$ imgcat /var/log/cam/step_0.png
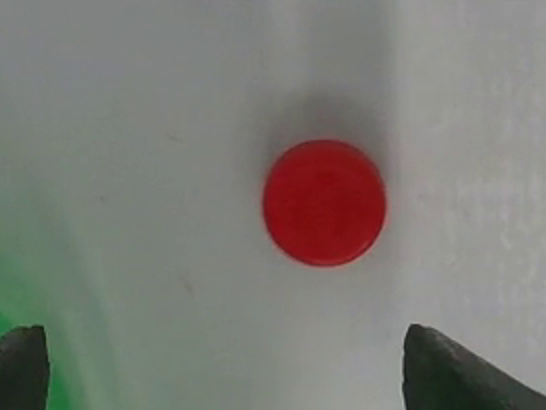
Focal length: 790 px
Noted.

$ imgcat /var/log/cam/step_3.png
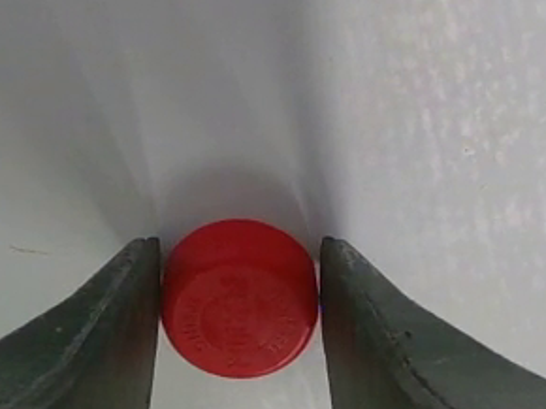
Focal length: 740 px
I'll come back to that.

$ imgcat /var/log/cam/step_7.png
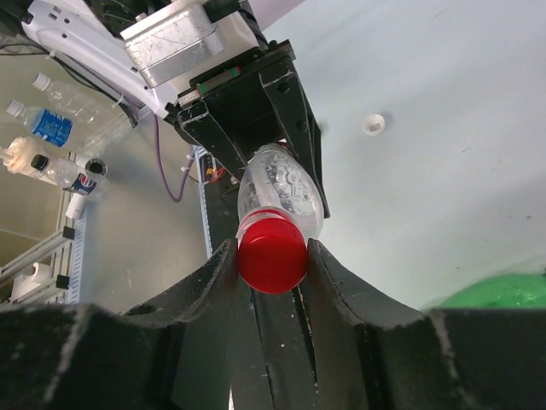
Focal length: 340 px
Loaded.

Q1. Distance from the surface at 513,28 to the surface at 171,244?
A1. 0.610 m

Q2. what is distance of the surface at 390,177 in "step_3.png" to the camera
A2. 0.146 m

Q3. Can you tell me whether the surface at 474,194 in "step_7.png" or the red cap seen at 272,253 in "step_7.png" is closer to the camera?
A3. the red cap seen at 272,253 in "step_7.png"

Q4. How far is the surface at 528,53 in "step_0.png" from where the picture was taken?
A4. 0.197 m

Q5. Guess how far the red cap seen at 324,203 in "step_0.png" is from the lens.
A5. 0.202 m

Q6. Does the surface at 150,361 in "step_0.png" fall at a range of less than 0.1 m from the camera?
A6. no

